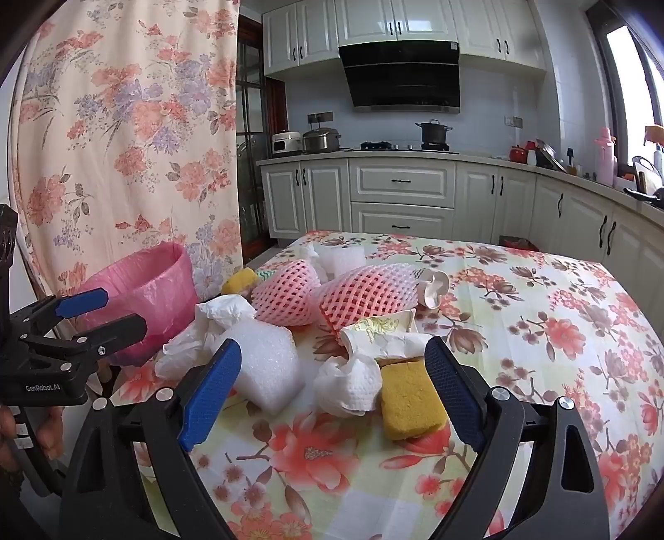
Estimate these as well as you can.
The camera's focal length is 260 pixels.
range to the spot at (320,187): 182.6 centimeters.
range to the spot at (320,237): 60.5 centimeters.
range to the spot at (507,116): 144.6 centimeters.
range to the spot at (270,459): 16.4 centimeters.
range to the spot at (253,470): 15.3 centimeters.
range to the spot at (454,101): 149.4 centimeters.
